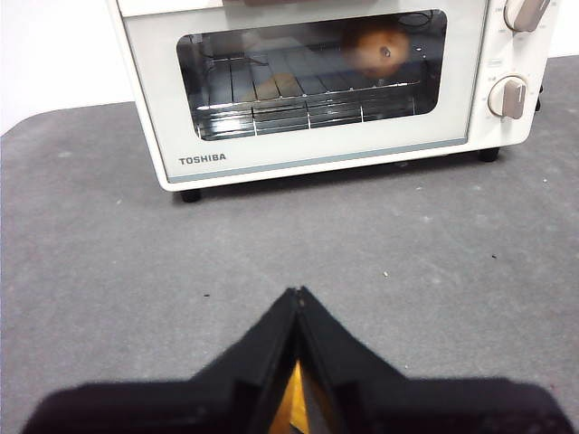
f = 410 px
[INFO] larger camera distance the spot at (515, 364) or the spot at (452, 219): The spot at (452, 219).
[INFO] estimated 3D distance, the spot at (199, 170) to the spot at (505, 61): 28.9 cm.
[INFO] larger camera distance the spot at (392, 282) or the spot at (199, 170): The spot at (199, 170).
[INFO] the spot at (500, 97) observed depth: 38.0 cm.
